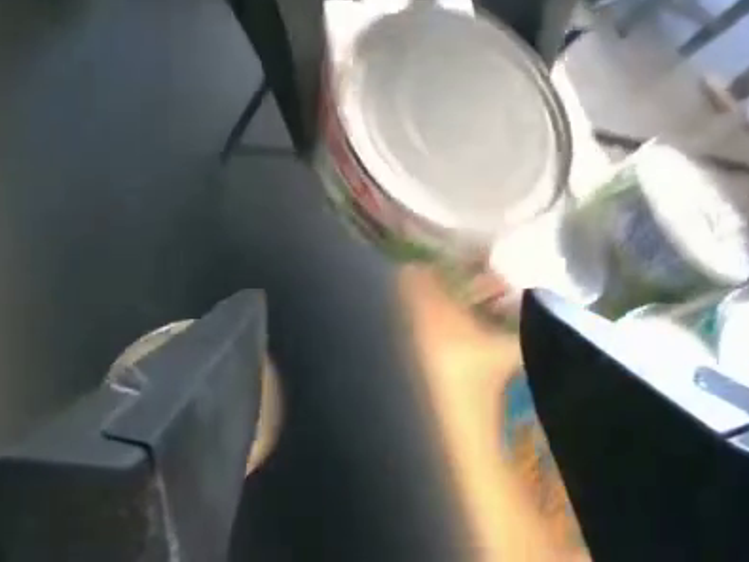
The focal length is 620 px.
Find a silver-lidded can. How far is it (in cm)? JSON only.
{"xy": [679, 238], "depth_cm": 29.3}
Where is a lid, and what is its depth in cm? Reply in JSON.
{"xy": [452, 112], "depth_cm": 18.7}
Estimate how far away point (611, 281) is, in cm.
31.7
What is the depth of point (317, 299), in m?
0.426
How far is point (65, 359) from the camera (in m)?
0.328
